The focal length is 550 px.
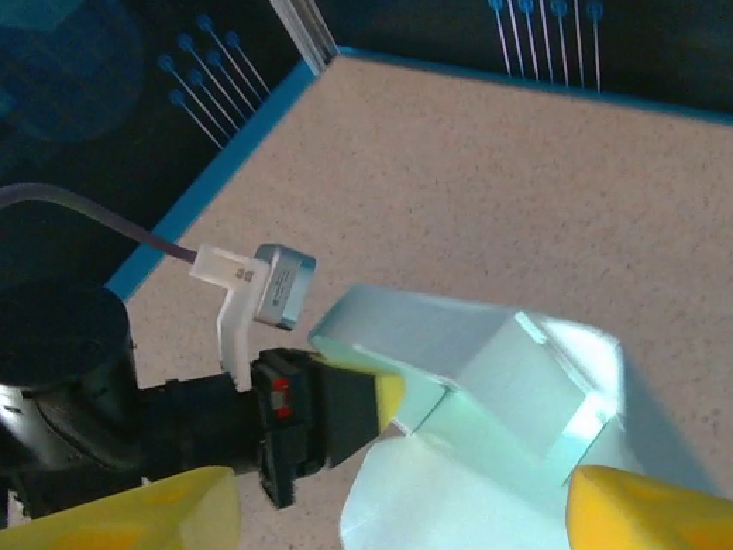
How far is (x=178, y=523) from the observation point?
0.235ft

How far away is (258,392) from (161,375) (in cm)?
36.7

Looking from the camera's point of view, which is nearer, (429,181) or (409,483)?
(409,483)

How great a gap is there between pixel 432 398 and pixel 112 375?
0.640 feet

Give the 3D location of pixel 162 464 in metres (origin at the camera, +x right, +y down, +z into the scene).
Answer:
(-0.098, 0.092, 0.268)

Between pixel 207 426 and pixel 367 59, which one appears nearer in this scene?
pixel 207 426

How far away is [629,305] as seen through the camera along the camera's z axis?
1.424ft

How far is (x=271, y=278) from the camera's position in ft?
0.943

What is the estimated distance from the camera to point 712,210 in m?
0.447

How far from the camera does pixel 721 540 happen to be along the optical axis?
0.222ft

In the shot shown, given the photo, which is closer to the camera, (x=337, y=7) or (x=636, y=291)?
(x=636, y=291)

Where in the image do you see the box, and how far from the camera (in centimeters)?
(505, 396), 19.6 centimeters

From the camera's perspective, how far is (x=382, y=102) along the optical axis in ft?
2.291

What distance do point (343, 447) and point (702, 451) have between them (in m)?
0.249

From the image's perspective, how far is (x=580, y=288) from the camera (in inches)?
18.08

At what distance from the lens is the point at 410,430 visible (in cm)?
35.4

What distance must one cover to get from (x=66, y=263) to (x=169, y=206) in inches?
5.85

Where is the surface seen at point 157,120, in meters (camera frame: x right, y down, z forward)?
(-0.268, -0.197, 0.723)
